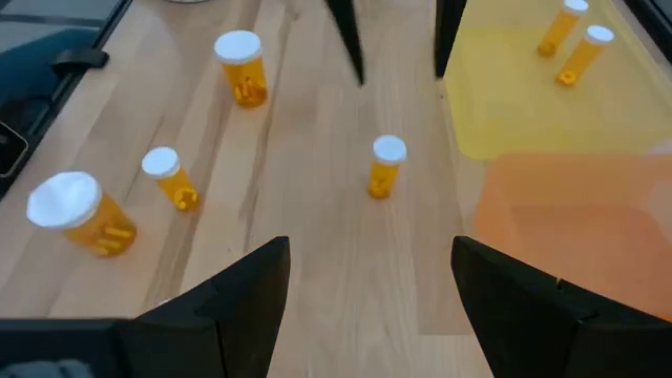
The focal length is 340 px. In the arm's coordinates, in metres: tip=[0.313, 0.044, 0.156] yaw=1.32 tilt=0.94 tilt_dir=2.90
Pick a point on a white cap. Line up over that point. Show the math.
White cap: at (64, 201)
Where the gripper would land: (353, 342)
Gap right in the picture ~ -0.201 m
Gap up in the picture ~ 0.079 m
Picture right, in the arm's axes = (cos(yaw), sin(yaw)) = (cos(1.32), sin(1.32)) = (0.248, 0.969)
Picture up, in the arm's axes = (-sin(yaw), cos(yaw)) = (-0.969, 0.248)
Move = gap right * picture right + gap up * picture up = -0.201 * (0.248, 0.969) + 0.079 * (-0.969, 0.248) = (-0.126, -0.175) m
Goal = tip + move = (0.313, 0.044) + (-0.126, -0.175) = (0.187, -0.131) m
Length of the move = sqrt((-0.126)**2 + (-0.175)**2) = 0.216 m
Already lined up (within 0.02 m)? 0.216 >= 0.02, so no
